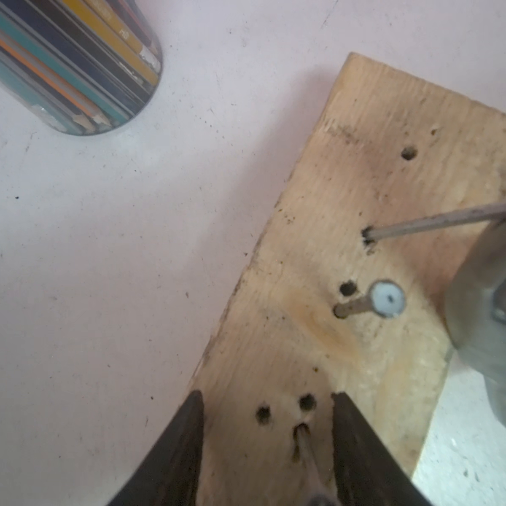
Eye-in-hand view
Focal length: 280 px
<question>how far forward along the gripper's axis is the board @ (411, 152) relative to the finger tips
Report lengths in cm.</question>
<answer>5.6</answer>
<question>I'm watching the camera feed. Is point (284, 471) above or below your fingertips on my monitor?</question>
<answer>below</answer>
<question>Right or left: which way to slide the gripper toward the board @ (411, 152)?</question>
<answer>right</answer>
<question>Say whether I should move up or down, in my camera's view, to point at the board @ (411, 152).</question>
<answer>up</answer>
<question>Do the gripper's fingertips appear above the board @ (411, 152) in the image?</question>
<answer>no</answer>
